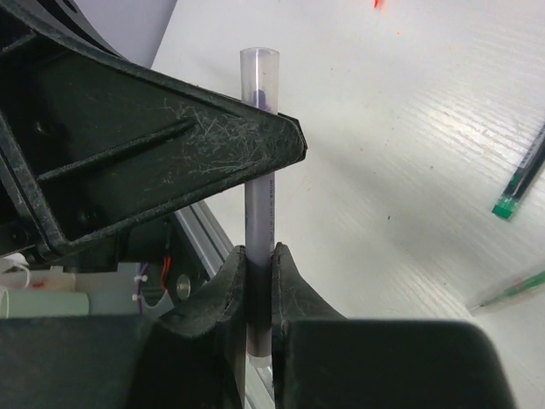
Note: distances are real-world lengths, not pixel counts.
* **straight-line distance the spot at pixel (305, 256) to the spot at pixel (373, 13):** 0.20 meters
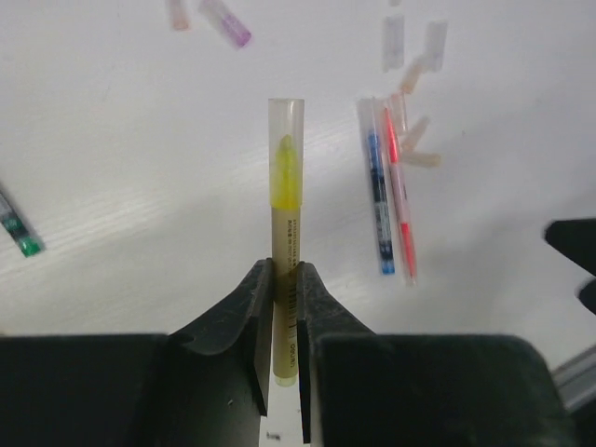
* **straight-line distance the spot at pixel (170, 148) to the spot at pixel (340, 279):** 0.16 meters
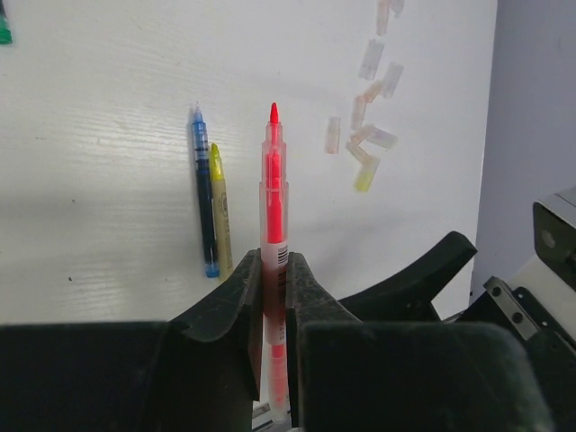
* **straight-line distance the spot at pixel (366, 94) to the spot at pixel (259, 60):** 0.14 meters
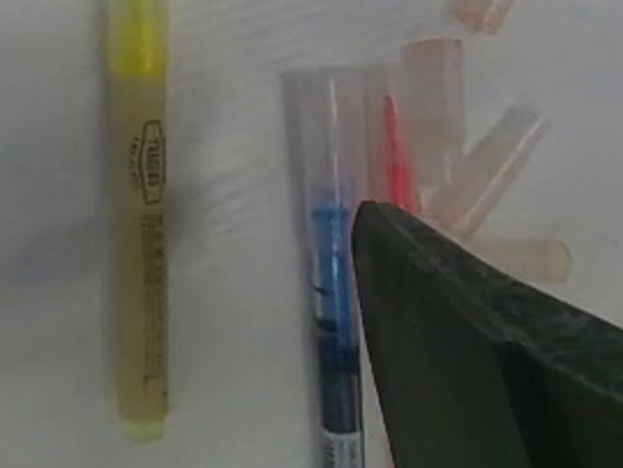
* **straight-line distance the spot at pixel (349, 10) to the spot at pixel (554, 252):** 0.08 meters
